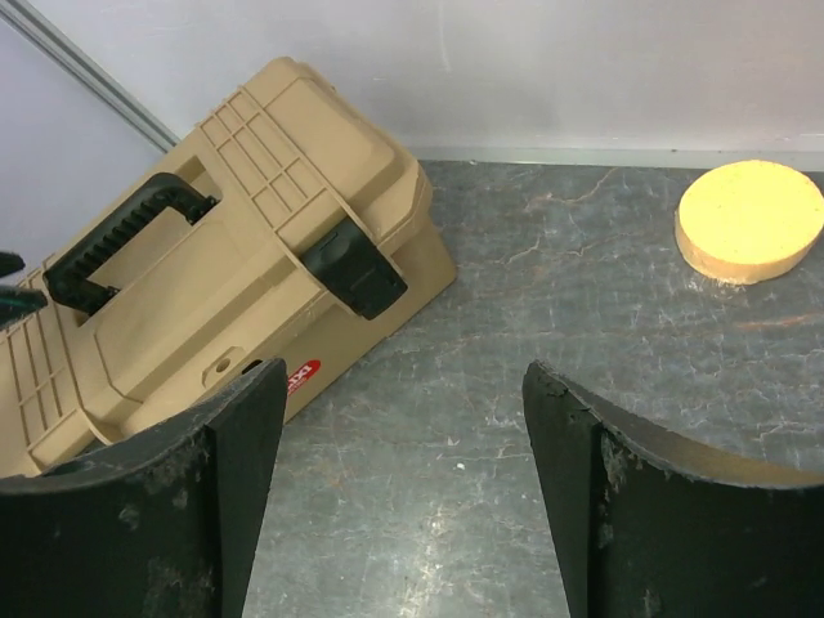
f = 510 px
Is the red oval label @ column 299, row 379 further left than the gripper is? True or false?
true
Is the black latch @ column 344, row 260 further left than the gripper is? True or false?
true
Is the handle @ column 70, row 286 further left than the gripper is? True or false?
true
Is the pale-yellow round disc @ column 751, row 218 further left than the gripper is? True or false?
false
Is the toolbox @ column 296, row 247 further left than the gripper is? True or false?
true
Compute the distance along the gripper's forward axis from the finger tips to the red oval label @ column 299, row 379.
19 cm
